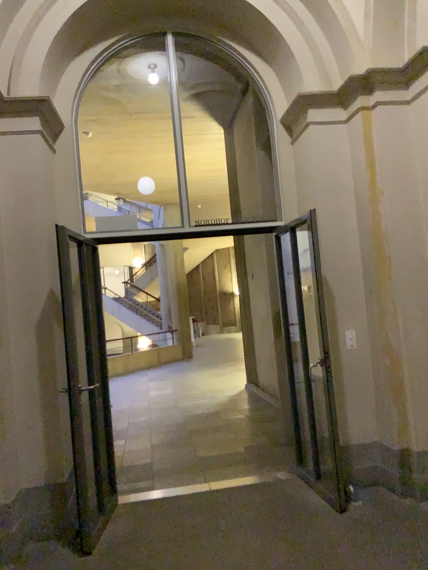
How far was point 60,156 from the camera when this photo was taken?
380 cm

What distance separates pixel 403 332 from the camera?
11.3 ft

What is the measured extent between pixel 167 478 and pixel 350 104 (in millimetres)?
3432

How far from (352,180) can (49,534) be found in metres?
3.37

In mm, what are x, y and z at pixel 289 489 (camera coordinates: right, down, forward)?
(591, 1628, 3664)

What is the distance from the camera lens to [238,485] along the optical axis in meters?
3.83

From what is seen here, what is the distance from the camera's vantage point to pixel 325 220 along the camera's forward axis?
380 centimetres

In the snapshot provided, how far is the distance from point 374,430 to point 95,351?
2.19 metres

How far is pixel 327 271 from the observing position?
3797 mm

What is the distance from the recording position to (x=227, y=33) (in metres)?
4.27

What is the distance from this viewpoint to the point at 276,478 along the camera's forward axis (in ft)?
12.8

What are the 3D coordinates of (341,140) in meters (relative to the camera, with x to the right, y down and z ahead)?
(1.01, -1.10, 3.77)

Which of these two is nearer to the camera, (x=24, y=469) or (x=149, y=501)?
(x=24, y=469)

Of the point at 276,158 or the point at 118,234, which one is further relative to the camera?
the point at 276,158

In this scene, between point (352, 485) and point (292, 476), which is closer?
point (352, 485)

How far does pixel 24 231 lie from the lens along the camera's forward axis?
346 centimetres

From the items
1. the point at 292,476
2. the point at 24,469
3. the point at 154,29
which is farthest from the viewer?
the point at 154,29

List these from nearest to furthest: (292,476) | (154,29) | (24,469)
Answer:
(24,469), (292,476), (154,29)

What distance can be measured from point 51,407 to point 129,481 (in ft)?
3.89

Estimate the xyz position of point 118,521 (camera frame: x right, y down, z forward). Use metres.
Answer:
(-0.68, 1.75, 3.43)

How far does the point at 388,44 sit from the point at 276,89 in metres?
0.99

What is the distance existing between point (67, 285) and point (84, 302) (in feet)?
0.61

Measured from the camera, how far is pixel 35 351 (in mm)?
3404
